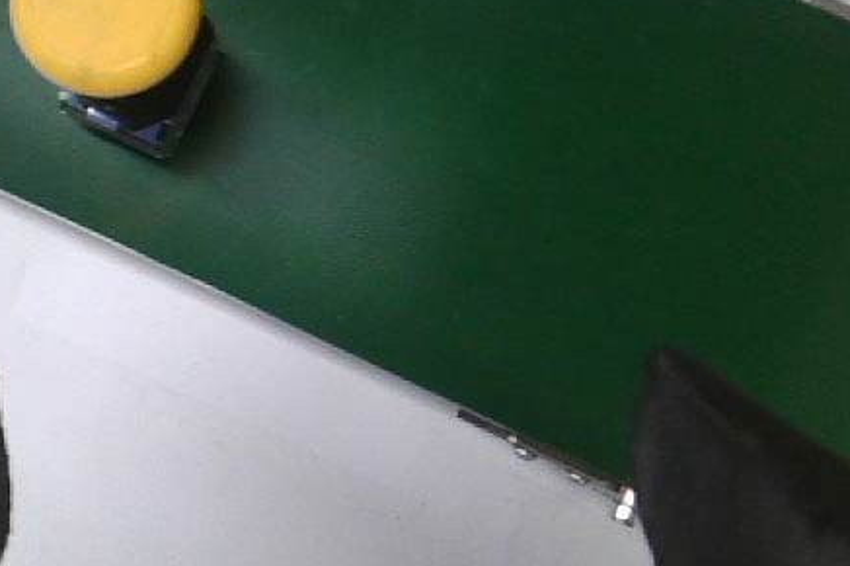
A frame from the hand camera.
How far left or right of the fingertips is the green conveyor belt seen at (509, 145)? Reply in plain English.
Best guess: 5.0 cm right.
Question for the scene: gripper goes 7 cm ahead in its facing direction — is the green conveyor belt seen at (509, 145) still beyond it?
yes
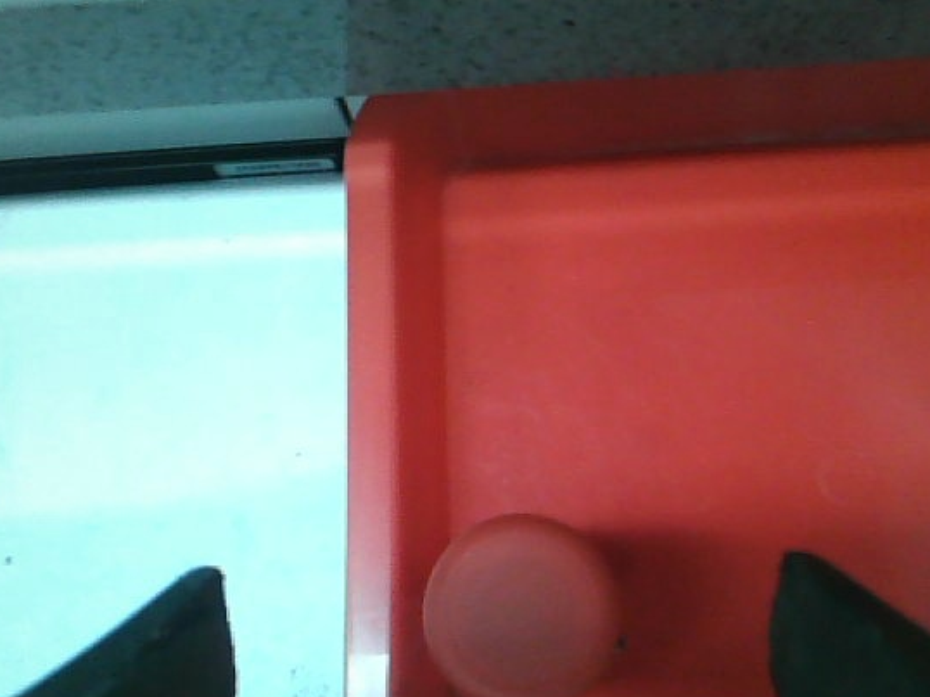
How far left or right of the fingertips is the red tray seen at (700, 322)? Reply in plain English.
Best guess: 5.6 cm right.
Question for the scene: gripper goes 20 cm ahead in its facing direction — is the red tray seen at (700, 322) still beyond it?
no
